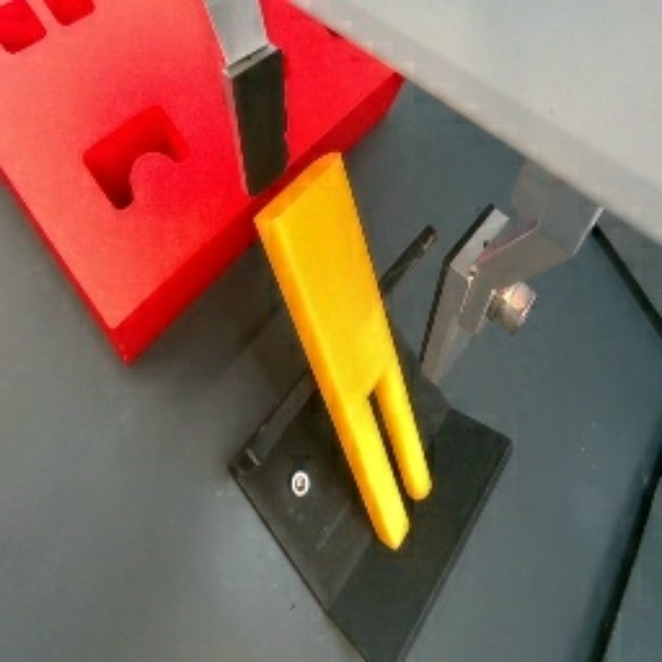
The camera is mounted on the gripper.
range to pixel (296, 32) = 9.0 inches
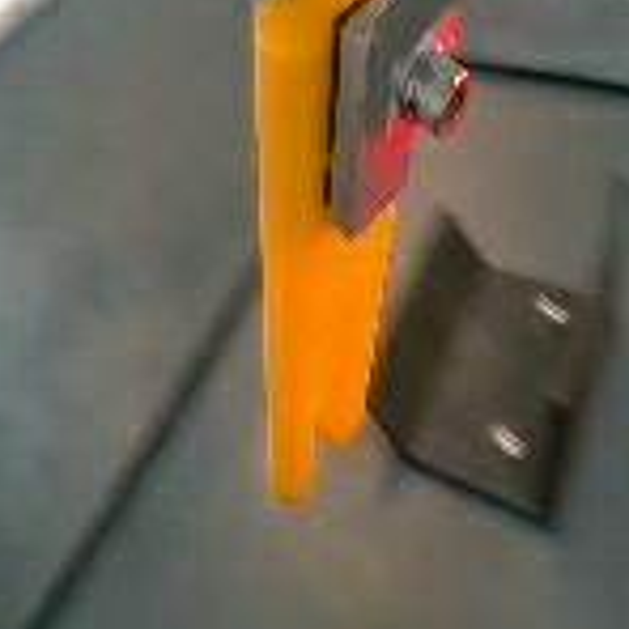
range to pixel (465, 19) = 22.0 inches
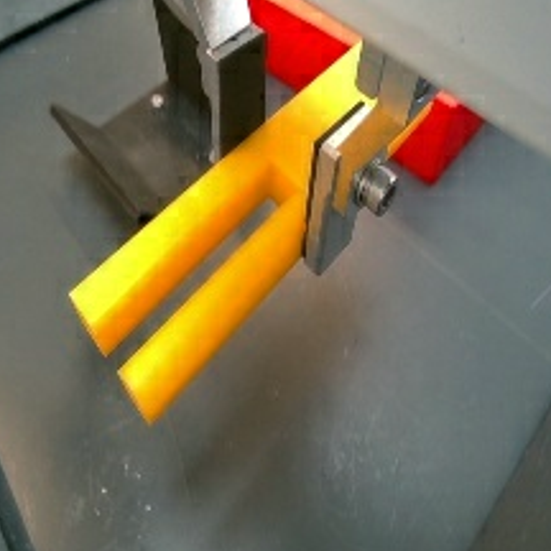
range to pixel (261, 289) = 5.0 inches
